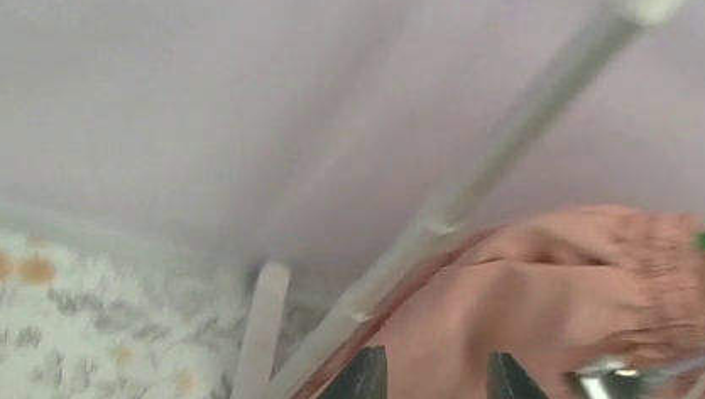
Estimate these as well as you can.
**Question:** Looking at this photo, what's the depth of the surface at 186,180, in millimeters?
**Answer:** 659 millimeters

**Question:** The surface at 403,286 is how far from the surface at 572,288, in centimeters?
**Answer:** 10.0 centimeters

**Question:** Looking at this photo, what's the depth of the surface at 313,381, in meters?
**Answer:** 0.529 meters

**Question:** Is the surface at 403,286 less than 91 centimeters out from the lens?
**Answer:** Yes

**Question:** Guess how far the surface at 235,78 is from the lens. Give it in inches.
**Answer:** 22.5 inches

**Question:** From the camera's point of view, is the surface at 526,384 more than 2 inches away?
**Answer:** Yes

